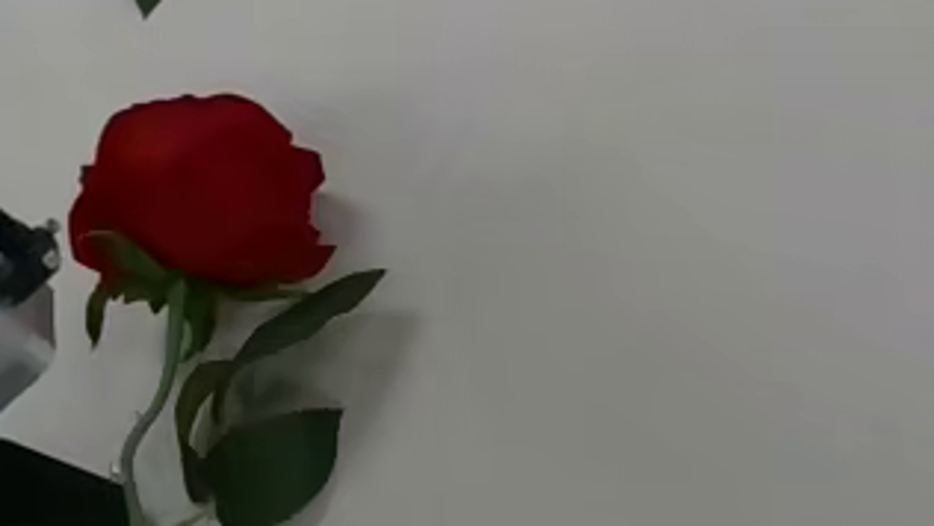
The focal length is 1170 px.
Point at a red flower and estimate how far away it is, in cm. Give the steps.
Pixel: (223, 190)
Edges: (79, 197), (319, 187)
Span in the image = sqrt((319 - 79)**2 + (197 - 187)**2) = 240 px
True span ~ 7.9 cm
Distance from the camera = focal length * true span / span in the image = 1170 * 7.9 / 240 = 38.5 cm
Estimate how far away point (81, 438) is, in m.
0.451
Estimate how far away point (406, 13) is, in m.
0.439
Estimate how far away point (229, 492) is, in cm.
37.7
